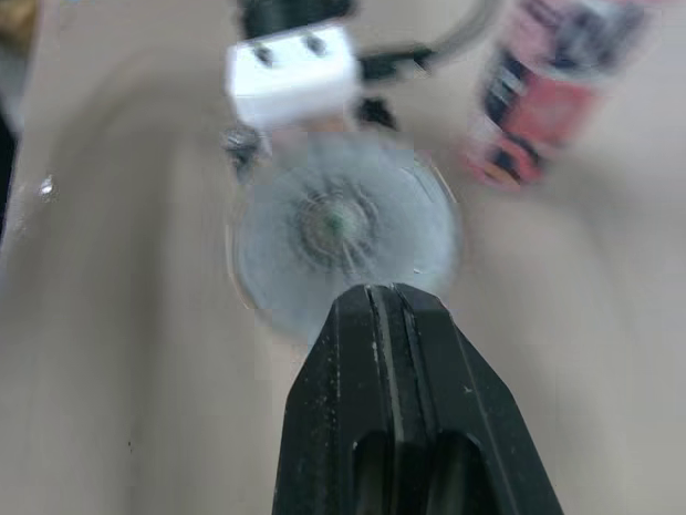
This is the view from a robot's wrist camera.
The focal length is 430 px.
What is the distance between the camera and the point at (40,215) in millimeters?
279mm.

If you measured straight from the point at (183,308) to the point at (428,384) with a ruler, what would you get in millimeters?
216mm.

Which is farther away in this picture, the point at (9,208) or the point at (353,329)?
The point at (9,208).

What is the Euclidean distance between the point at (627,329) and the point at (9,208) in millimeters?
395mm.

Check whether the distance from the camera to the point at (428,384) is below 30mm.
No.

What distance separates the point at (353,329) from the point at (321,229) in millimeters?
79mm.

